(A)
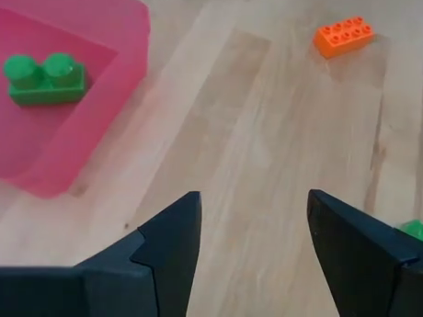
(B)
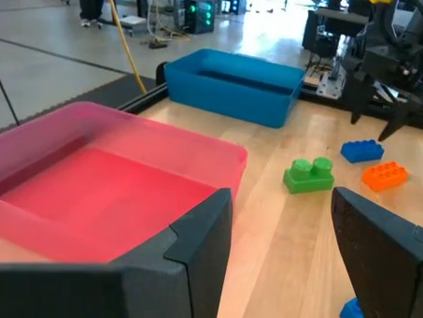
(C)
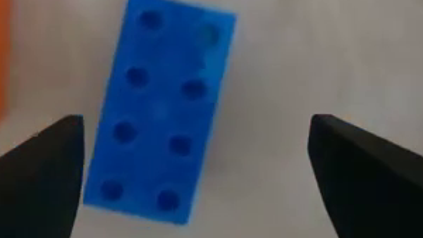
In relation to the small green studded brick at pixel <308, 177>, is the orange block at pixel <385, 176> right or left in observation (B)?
right
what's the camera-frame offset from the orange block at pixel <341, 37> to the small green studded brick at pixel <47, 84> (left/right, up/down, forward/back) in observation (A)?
left by 29.7 cm / down by 7.2 cm / back by 7.4 cm
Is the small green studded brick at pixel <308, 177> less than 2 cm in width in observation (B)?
nope
